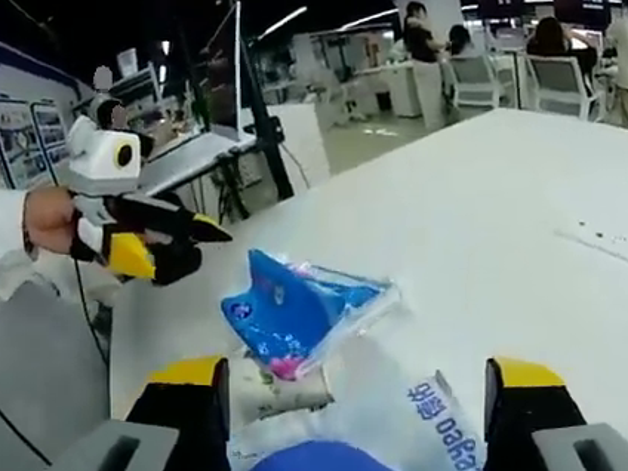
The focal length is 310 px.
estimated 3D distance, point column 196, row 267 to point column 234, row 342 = 0.200 m
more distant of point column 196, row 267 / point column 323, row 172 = Point column 323, row 172
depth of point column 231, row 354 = 0.313 m
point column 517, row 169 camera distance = 0.473 m
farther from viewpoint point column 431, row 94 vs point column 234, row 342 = Point column 431, row 94
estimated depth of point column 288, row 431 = 0.177 m
